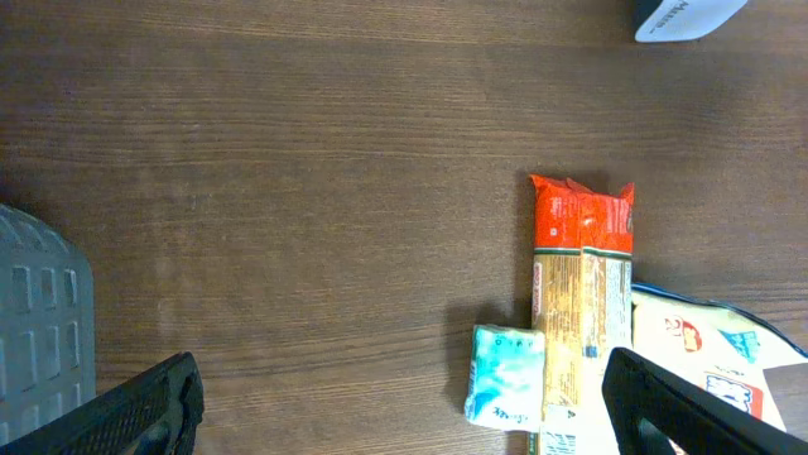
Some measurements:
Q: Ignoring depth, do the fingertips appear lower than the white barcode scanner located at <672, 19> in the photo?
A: Yes.
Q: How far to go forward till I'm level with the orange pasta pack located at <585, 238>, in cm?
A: 22.3 cm along the approach axis.
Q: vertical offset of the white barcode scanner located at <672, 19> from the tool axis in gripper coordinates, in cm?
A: The gripper should go 8.1 cm up.
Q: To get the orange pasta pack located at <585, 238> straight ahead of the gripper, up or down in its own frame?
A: Go down.
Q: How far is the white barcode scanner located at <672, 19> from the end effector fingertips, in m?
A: Estimated at 0.430 m.
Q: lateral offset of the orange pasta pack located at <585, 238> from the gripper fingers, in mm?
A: Looks like 145 mm to the right.
